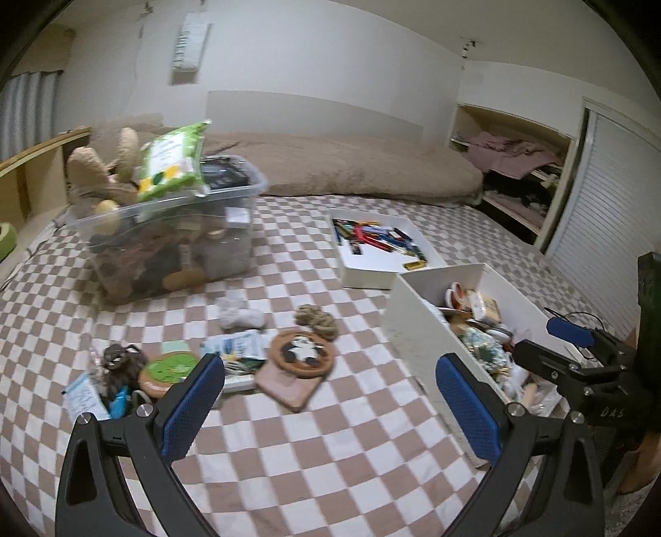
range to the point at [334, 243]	61 cm
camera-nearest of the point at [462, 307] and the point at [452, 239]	The point at [462, 307]
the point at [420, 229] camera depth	85 cm
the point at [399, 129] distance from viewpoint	118 cm
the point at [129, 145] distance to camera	27 cm
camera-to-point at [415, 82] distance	101 cm
